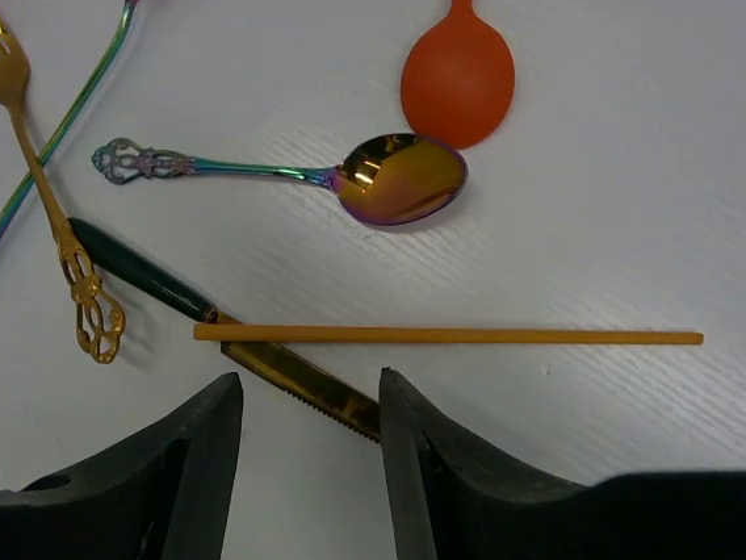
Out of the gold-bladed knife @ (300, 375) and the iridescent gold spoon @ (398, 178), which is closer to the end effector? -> gold-bladed knife
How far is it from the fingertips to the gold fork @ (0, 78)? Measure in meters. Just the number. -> 0.220
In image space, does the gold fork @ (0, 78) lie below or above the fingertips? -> above
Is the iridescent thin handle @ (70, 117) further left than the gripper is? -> yes
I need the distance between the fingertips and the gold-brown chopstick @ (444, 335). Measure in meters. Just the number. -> 0.069
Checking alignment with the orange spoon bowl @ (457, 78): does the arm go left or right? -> right
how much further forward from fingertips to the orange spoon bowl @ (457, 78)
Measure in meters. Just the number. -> 0.101
